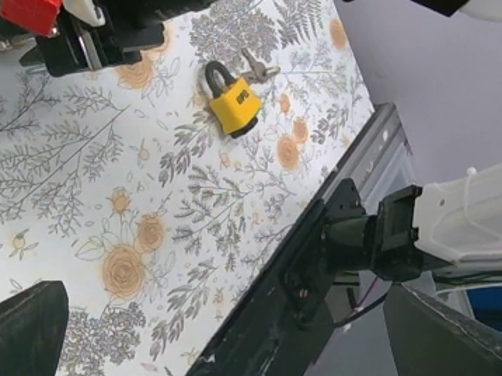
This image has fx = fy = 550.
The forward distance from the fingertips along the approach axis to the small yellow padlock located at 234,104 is 32.6 centimetres.
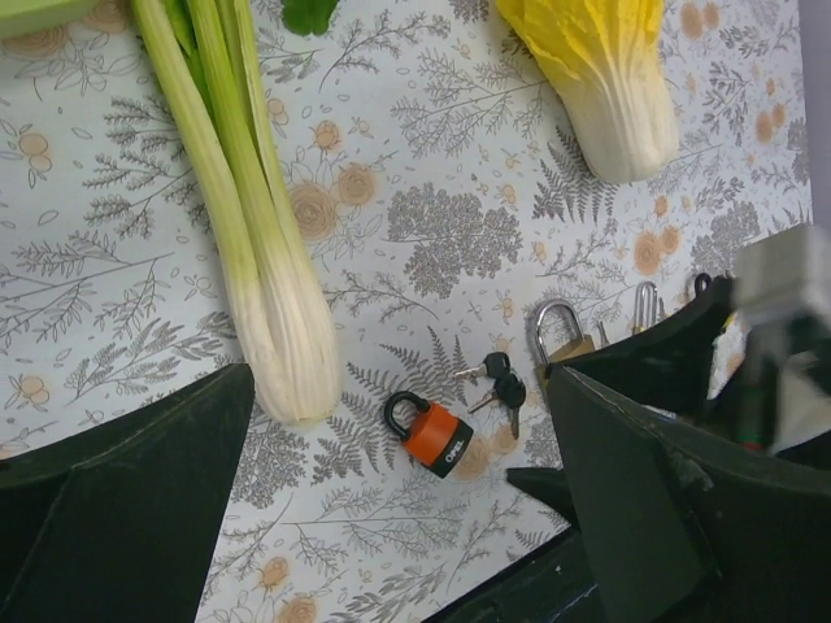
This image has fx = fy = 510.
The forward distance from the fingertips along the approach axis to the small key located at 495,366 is 16.1 centimetres.
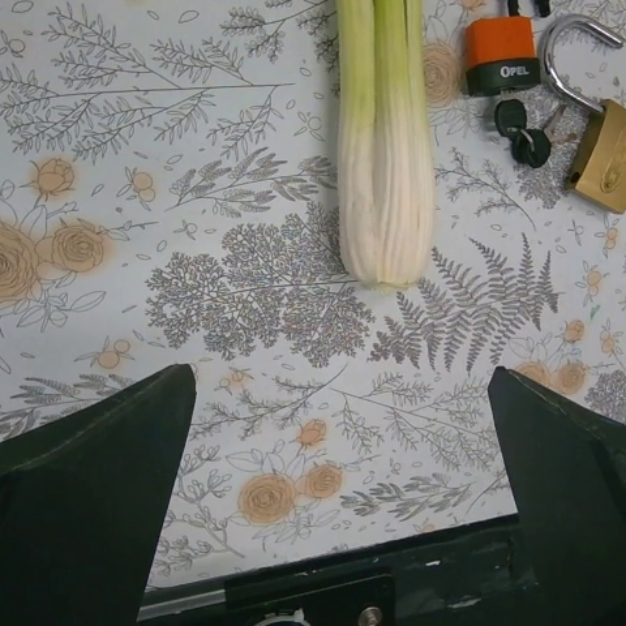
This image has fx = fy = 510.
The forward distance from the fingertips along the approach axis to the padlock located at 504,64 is 23.7 centimetres.
